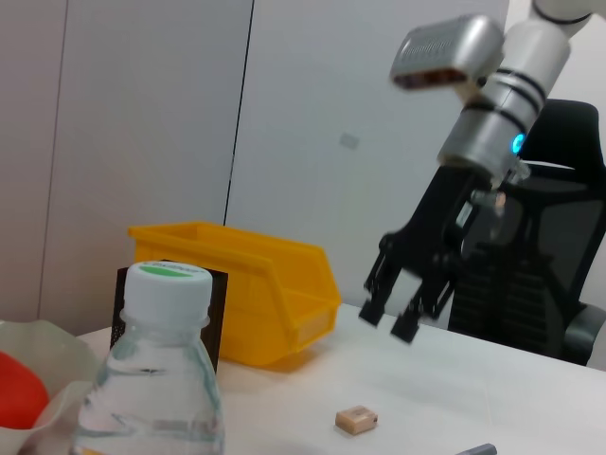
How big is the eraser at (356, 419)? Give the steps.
Physical span ≈ 3.6 cm
Endpoints: (337, 426), (375, 414)
Apparent span = √((375 − 337)² + (426 − 414)²) = 40 px
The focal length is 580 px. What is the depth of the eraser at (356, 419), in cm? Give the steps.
Distance from the camera = focal length × physical span / apparent span = 580 × 3.6 / 40 = 52.2 cm
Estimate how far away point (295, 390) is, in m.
0.56
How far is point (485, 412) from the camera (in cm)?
57.5
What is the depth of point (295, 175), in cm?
95.3
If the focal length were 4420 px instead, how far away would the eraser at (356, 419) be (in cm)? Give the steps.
Distance from the camera = focal length × physical span / apparent span = 4420 × 3.6 / 40 = 397.8 cm
